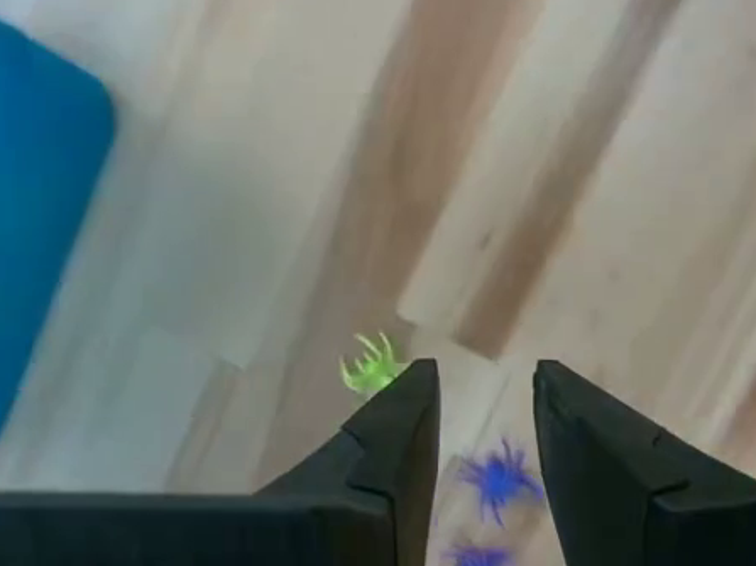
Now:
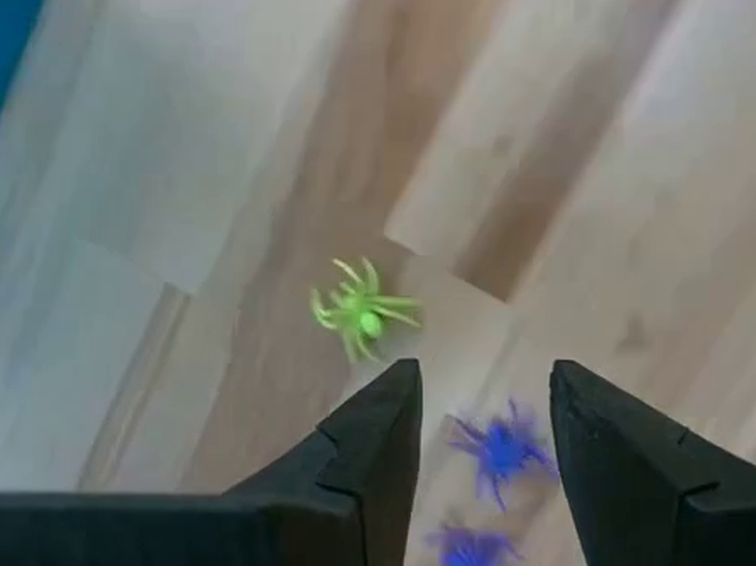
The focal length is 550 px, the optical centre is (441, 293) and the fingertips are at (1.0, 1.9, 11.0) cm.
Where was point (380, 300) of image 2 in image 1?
[394, 366]
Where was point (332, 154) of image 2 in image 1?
[350, 252]
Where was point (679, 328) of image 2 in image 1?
[634, 374]
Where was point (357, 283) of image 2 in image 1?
[375, 353]
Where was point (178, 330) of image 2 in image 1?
[230, 396]
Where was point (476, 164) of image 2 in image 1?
[464, 257]
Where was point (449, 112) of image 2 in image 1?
[441, 217]
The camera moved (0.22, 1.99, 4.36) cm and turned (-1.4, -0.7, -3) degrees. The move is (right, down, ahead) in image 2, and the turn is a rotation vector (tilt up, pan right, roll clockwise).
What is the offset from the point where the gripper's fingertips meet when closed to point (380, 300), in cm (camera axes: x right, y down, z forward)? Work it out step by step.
Same point in image 1: (394, 366)
Lens distortion: small
Corrected for the turn = (394, 366) rotated by (1.4, 0.7, 3) degrees = (397, 350)
Shift in y = 350 − 300 = 50 px
Pixels from centre = 350 − 293 = 57 px
Depth = (focal length × move down − pixels from centre × move ahead) / shift = (550 × 1.99 − 57 × 4.36) / 50 = (1094.5 − 248.52) / 50 = 845.98 / 50 = 16.9 cm
Right of the camera = (x − centre x) × depth / focal length = (380 − 441) × 16.9 / 550 = -1.9 cm
Down from the camera = (y − centre y) × depth / focal length = (300 − 293) × 16.9 / 550 = 0.2 cm
From the fingertips = (right, down, depth) − fingertips = (-1.9, 0.2, 16.9) − (1.0, 1.9, 11.0) = (-2.9, -1.7, 5.9) cm
Would closing now pinch that exact spot? no
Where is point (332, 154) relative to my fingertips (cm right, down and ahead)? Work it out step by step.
Same point in image 1: (350, 252)
Lens distortion: small
Corrected for the turn = (350, 252) rotated by (1.4, 0.7, 3) degrees = (359, 234)
Shift in y = 234 − 154 = 80 px
Pixels from centre = 234 − 293 = -59 px
Depth = (focal length × move down − pixels from centre × move ahead) / shift = (550 × 1.99 − (-59) × 4.36) / 80 = (1094.5 − (-257.24)) / 80 = 1351.74 / 80 = 16.9 cm
Right of the camera = (x − centre x) × depth / focal length = (332 − 441) × 16.9 / 550 = -3.3 cm
Down from the camera = (y − centre y) × depth / focal length = (154 − 293) × 16.9 / 550 = -4.3 cm
From the fingertips = (right, down, depth) − fingertips = (-3.3, -4.3, 16.9) − (1.0, 1.9, 11.0) = (-4.3, -6.2, 5.9) cm
Would closing now pinch that exact spot? no
